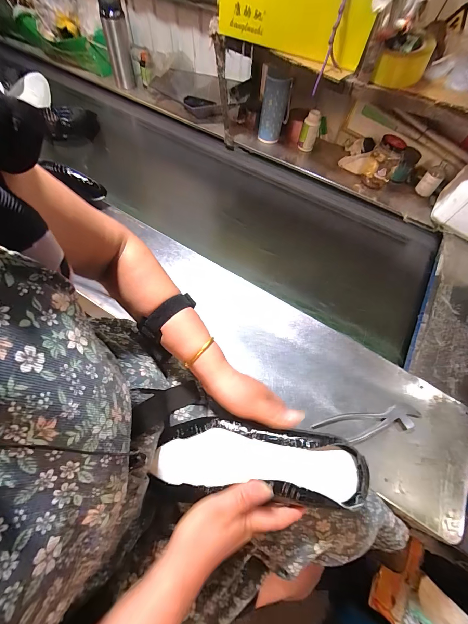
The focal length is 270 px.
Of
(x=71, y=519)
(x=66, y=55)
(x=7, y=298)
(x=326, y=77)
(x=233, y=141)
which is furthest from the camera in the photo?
(x=66, y=55)

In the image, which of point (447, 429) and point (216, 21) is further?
point (216, 21)

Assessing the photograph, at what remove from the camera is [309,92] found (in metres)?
0.83

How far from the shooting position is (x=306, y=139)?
89.4 cm

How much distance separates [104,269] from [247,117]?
2.897 feet

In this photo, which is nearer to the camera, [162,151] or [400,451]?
[400,451]

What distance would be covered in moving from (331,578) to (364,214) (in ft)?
3.99

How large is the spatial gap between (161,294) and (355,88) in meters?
0.66

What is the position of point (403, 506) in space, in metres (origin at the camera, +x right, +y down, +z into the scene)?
(0.256, 0.294, 0.411)

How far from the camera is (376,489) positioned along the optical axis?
422 mm

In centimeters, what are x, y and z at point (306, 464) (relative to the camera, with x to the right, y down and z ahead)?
(7.9, 16.7, 29.9)

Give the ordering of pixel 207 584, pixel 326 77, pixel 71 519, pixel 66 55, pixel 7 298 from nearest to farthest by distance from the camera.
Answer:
pixel 7 298
pixel 71 519
pixel 207 584
pixel 326 77
pixel 66 55

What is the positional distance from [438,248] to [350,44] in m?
0.55

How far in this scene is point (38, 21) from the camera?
3.212 feet

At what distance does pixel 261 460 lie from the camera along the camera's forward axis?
1.021 feet

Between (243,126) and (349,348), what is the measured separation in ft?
2.84

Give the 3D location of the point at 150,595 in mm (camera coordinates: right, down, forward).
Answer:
(-75, 253, 243)

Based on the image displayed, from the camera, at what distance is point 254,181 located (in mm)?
851

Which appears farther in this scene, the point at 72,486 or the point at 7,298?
the point at 72,486

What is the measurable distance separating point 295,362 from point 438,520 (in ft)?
1.00

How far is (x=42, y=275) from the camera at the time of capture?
0.19 m

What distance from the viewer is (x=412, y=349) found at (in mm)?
563

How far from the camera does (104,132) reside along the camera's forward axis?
3.111 feet
